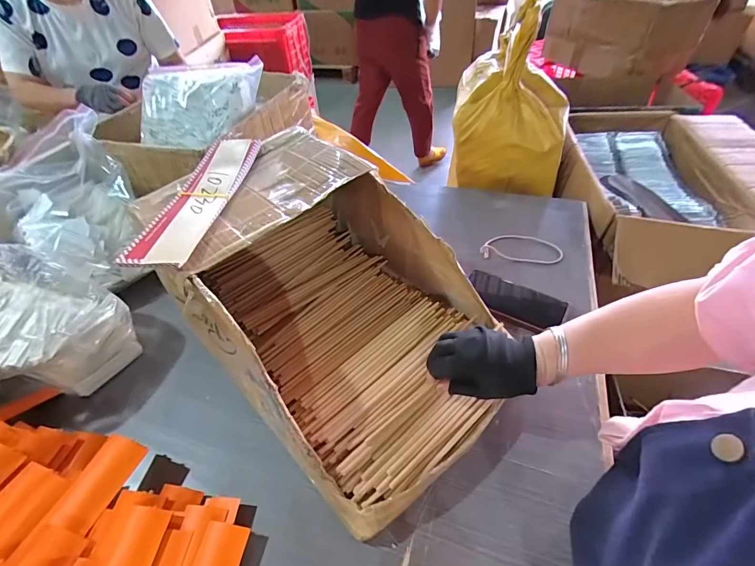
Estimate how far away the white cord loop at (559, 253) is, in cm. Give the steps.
Edges: (481, 246), (563, 254)
True span ≈ 15.6 cm
Apparent span = √((563 − 481)² + (254 − 246)²) = 82 px
Focal length ≈ 360 px
Distance = focal length × true span ÷ apparent span = 360 × 15.6 ÷ 82 = 68.5 cm
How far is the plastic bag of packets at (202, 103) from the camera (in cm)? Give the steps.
Edges: (141, 102), (256, 102)
True span ≈ 23.6 cm
Apparent span = 256 − 141 = 115 px
Distance = focal length × true span ÷ apparent span = 360 × 23.6 ÷ 115 = 73.9 cm
